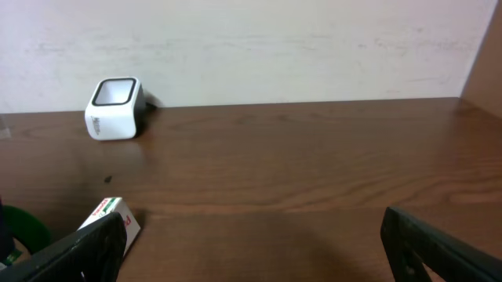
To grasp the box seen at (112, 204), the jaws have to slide left.
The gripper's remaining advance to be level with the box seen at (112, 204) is 5.5 inches.
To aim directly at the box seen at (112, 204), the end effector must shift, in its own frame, down.
